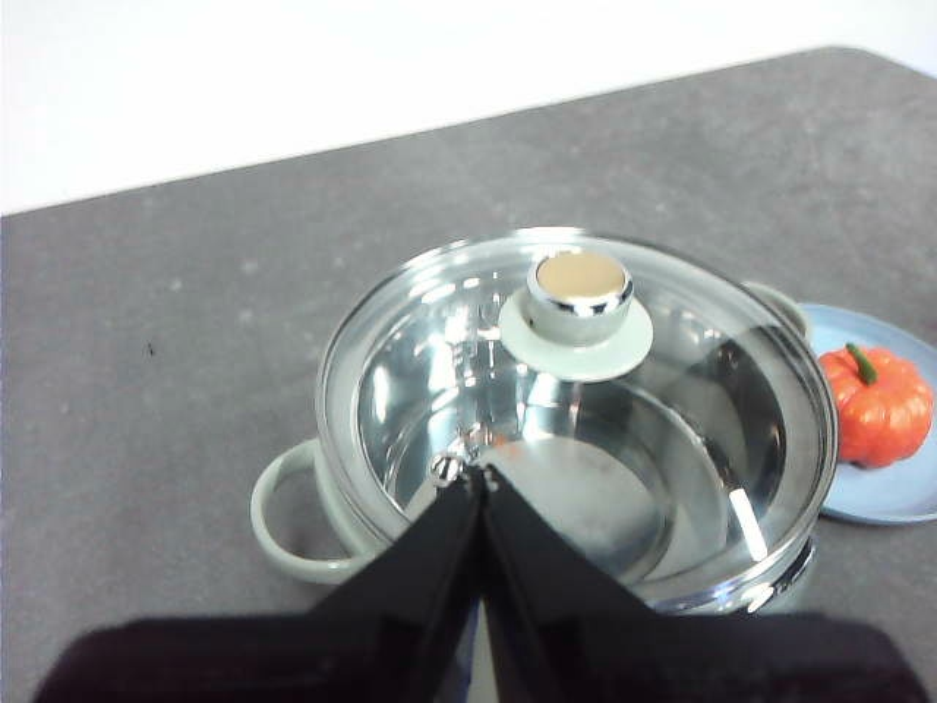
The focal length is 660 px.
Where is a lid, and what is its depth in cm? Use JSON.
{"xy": [668, 494], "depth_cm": 38.9}
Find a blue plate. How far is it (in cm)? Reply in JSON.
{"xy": [896, 494], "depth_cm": 42.4}
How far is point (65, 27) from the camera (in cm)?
60.3
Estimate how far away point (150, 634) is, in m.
0.06
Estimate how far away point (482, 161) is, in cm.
77.5
